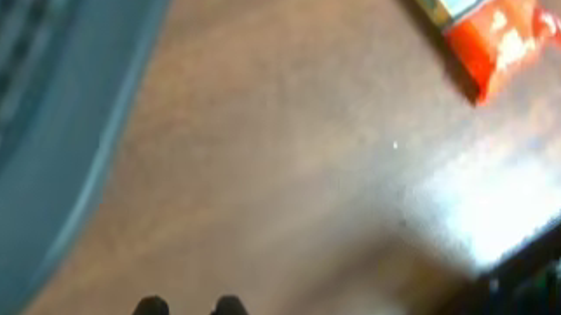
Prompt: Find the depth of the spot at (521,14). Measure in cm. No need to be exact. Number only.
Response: 43

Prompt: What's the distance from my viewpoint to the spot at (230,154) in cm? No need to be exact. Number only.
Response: 39

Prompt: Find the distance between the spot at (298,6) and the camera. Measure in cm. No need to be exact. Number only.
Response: 42

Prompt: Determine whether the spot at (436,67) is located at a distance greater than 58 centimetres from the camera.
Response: No

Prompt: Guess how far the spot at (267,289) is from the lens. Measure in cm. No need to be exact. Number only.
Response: 38

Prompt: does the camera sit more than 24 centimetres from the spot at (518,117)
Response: Yes

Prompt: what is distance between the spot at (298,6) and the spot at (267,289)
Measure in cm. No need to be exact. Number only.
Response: 20

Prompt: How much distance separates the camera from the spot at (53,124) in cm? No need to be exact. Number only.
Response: 9

